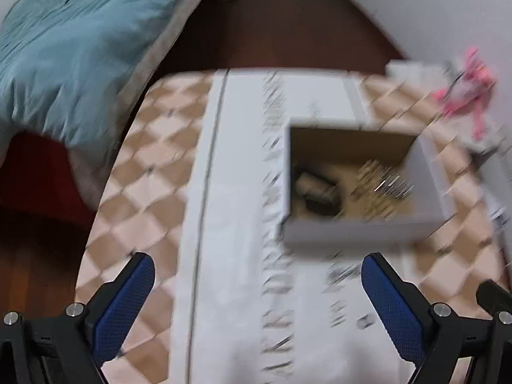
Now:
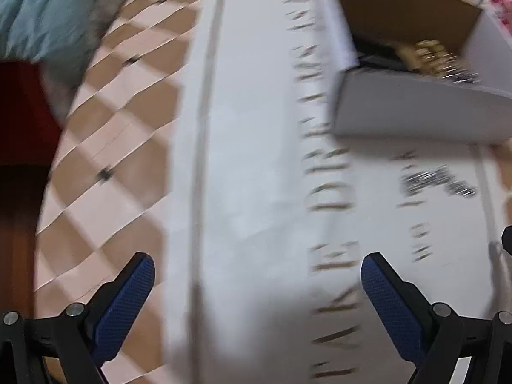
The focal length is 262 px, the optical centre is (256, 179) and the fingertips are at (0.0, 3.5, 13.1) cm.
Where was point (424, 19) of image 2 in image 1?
[366, 149]
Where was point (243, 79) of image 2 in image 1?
[228, 201]
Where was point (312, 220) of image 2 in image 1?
[264, 298]
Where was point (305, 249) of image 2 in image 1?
[260, 314]
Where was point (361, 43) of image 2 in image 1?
[310, 177]
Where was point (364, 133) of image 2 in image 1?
[302, 244]
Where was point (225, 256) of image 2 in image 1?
[211, 314]
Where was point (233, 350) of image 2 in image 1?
[213, 371]
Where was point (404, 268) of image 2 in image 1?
[323, 331]
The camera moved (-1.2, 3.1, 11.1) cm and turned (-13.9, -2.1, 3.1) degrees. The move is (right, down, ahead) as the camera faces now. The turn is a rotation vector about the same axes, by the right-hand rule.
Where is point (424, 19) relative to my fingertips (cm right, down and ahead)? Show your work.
Match in image 1: (366, 149)
Lens distortion: too large to triangulate
Depth by eye: about 17.3 cm
Right of the camera: about 15.7 cm
Down from the camera: about -15.0 cm
Offset = (right, down, depth) - fingertips = (15.7, -15.0, 17.3) - (0.0, 3.5, 13.1) = (15.7, -18.5, 4.2) cm
Would closing now pinch that exact spot? no
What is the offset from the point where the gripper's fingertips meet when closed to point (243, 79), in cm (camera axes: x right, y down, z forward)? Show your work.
Match in image 1: (228, 201)
Lens distortion: too large to triangulate
Depth by eye: about 20.2 cm
Right of the camera: about -1.1 cm
Down from the camera: about -8.1 cm
Offset = (right, down, depth) - fingertips = (-1.1, -8.1, 20.2) - (0.0, 3.5, 13.1) = (-1.1, -11.6, 7.1) cm
Would closing now pinch that exact spot? no
